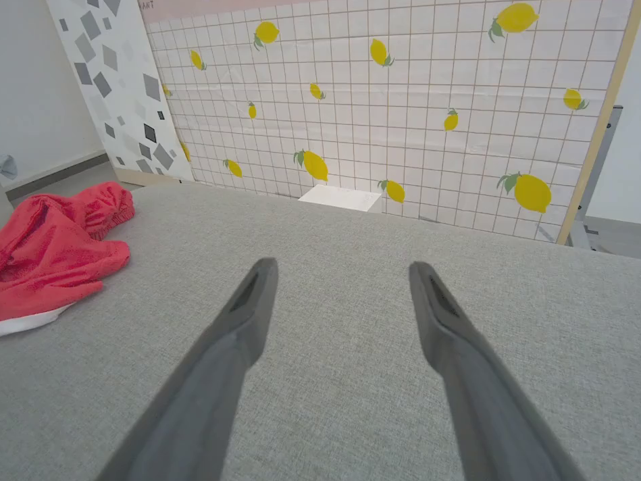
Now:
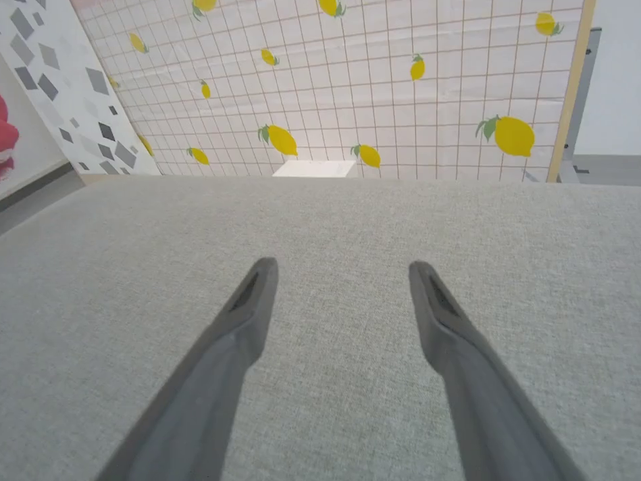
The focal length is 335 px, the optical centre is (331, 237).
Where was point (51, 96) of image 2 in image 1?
[104, 93]
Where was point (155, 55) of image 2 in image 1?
[211, 73]
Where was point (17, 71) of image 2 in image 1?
[76, 65]
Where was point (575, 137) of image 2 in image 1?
[588, 200]
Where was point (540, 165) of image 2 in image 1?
[553, 222]
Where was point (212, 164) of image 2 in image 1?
[245, 177]
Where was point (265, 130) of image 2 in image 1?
[300, 154]
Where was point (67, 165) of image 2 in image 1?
[103, 156]
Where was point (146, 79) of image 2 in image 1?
[198, 92]
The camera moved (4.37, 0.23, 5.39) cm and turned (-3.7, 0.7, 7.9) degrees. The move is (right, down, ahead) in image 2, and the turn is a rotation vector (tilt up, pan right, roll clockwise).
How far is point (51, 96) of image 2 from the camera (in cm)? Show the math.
In image 1: (104, 93)
Lens distortion: too large to triangulate
Depth by eye ≈ 118.0 cm
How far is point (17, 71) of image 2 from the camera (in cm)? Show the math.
In image 1: (76, 65)
Lens distortion: too large to triangulate
Depth by eye ≈ 115.6 cm
